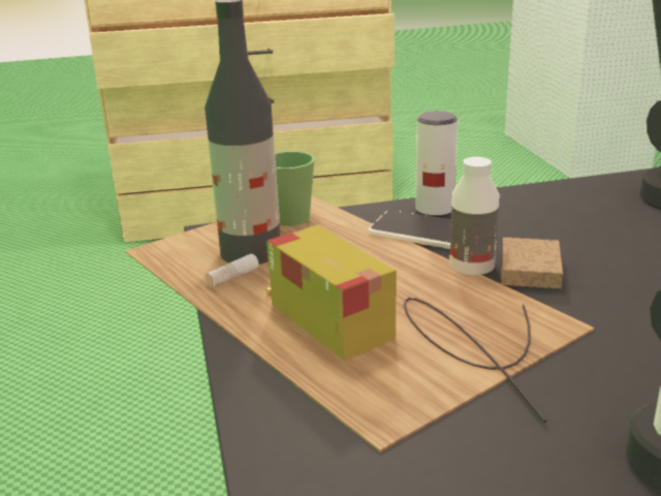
- closest to lens, the phone @ <413, 228> or the box @ <333, 290>: box
- depth of the bottle @ <241, 145> (inches): 34.2
- which nearer point <32, 439> vs point <647, 318>: point <647, 318>
- point <218, 12> z-depth (inches): 32.8
- point <61, 483> depth (from camera) (inches): 58.2
